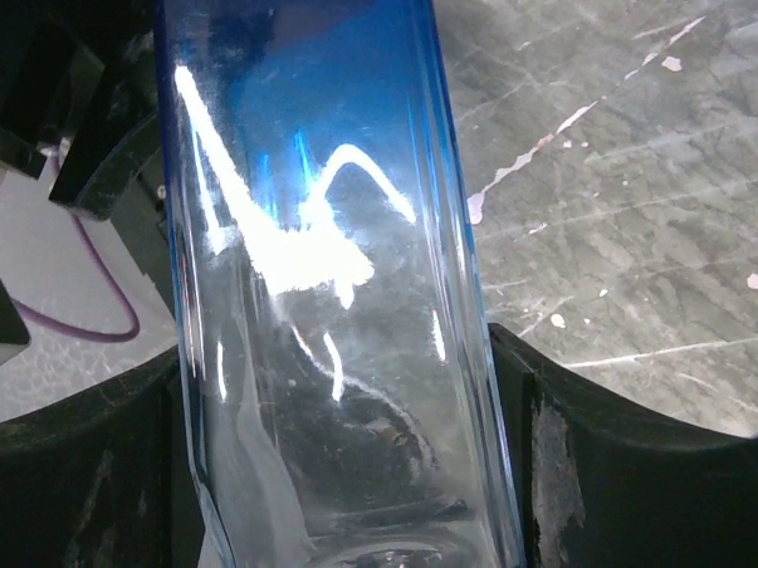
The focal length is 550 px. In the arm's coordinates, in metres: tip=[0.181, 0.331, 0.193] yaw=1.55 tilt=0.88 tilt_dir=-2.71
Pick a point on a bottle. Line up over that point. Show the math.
Bottle: pixel (348, 439)
Spot straight below the gripper: (521, 266)
Offset right in the image: about 0.024 m (measured in the arm's xy plane; from this camera angle, the point appears left of the landing spot)
Offset up in the image: about -0.007 m
Image right, in the arm's axes = (cos(yaw), sin(yaw)) = (cos(1.55), sin(1.55)) = (0.021, 1.000)
Image up, in the arm's axes = (-sin(yaw), cos(yaw)) = (-1.000, 0.021)
Move = offset right * image right + offset up * image up = 0.024 * (0.021, 1.000) + (-0.007) * (-1.000, 0.021) = (0.008, 0.024) m
Target = tip + move = (0.181, 0.331) + (0.008, 0.024) = (0.189, 0.355) m
Distance to move = sqrt(0.008^2 + 0.024^2) = 0.025 m
Lined up before the move (within 0.02 m)? 0.025 >= 0.02, so no
